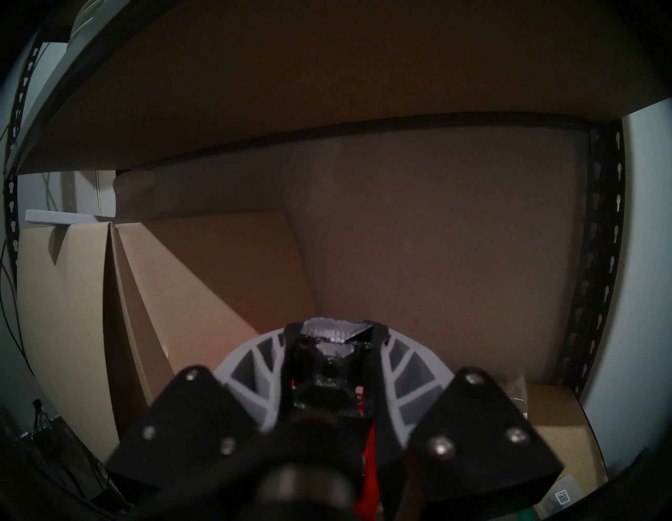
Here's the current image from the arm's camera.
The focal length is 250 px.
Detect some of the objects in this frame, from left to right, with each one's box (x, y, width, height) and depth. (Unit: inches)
1. cardboard box: [17, 212, 299, 249], 7.1 in
2. clear plastic bag: [504, 374, 24, 45], 8.7 in

